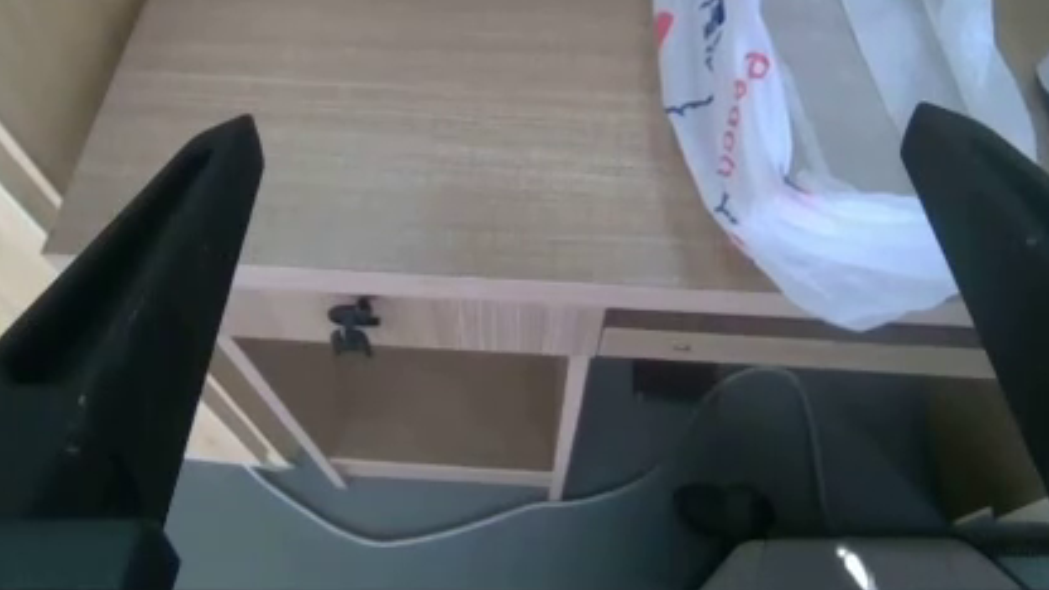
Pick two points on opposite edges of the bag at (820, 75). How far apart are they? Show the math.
True size ≈ 19.8 cm
Endpoints: (671, 115), (992, 29)
Apparent size = √((992 - 671)² + (115 - 29)²) = 332 px
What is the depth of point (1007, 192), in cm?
10.6
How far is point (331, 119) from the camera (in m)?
0.516
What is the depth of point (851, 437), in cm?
110.6
